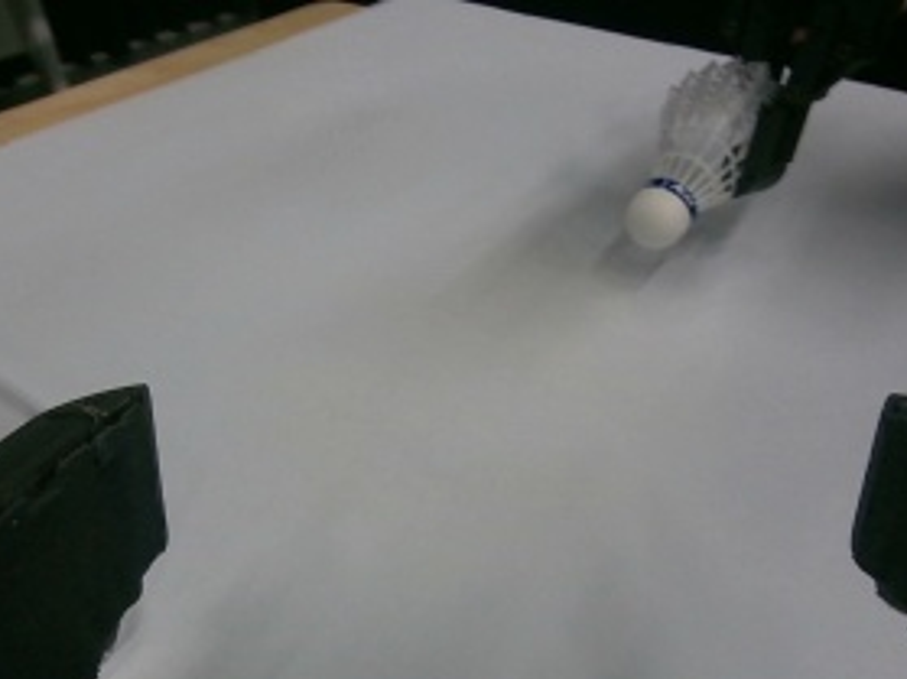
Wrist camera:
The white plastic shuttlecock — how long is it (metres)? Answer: 0.086 m
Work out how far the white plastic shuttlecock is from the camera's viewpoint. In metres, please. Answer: 0.293 m
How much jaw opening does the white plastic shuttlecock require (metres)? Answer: 0.036 m
